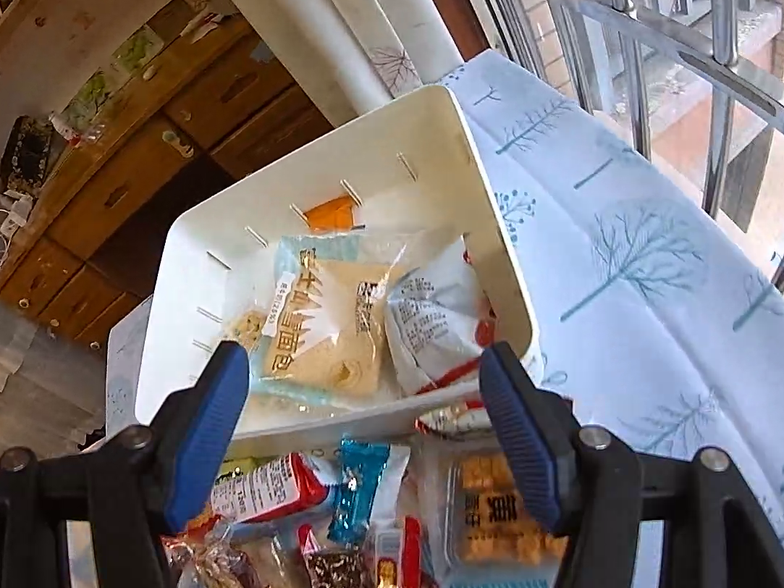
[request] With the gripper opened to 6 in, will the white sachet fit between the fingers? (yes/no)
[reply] yes
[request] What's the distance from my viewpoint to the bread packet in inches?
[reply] 13.1 in
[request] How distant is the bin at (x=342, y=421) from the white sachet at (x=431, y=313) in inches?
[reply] 3.3 in
